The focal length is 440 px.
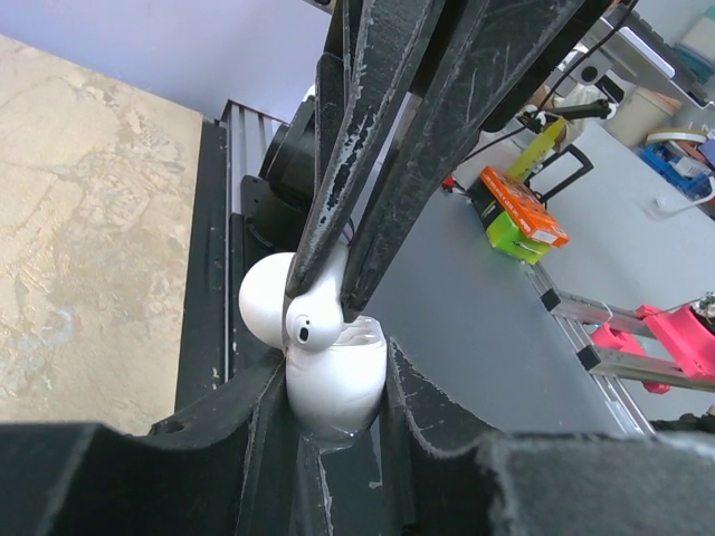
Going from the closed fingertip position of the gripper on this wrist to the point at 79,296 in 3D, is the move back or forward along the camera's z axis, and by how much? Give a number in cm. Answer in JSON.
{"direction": "forward", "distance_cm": 16.8}

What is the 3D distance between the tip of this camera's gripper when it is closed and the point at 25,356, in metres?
0.240

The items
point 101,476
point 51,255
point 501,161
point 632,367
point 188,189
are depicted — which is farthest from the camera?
point 501,161

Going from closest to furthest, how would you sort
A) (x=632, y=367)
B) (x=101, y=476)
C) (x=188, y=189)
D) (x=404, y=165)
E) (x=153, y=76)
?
(x=101, y=476) < (x=404, y=165) < (x=188, y=189) < (x=153, y=76) < (x=632, y=367)

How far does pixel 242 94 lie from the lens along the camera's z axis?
25.07 inches

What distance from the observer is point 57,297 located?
30.7cm

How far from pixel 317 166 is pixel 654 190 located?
2.385 m

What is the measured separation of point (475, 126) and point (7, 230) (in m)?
0.376

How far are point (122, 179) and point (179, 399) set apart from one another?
0.796ft

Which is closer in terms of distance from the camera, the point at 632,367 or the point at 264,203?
the point at 264,203

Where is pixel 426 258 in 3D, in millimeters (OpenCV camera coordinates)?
(86, -18, 611)

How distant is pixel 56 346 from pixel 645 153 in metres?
2.641

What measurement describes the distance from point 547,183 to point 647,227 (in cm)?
50.8

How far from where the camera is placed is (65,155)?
15.97 inches

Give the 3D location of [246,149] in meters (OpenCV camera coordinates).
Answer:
(-0.158, -0.163, 0.579)

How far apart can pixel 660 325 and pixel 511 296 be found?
348mm

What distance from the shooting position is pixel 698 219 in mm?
1888

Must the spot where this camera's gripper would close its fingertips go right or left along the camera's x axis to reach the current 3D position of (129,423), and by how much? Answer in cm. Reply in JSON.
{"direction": "left", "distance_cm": 14.2}

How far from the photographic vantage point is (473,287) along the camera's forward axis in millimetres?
624

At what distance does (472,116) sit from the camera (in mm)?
83

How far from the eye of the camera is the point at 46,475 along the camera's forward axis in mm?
31

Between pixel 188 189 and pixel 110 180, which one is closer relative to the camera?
pixel 110 180

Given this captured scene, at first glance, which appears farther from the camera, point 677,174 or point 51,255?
point 677,174

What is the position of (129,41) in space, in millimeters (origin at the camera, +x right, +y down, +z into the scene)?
(-303, -296, 554)

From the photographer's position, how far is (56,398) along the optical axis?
263 mm

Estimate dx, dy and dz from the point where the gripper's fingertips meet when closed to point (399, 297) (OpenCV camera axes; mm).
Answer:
(49, 6, 365)

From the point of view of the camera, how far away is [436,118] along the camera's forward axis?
0.082 meters
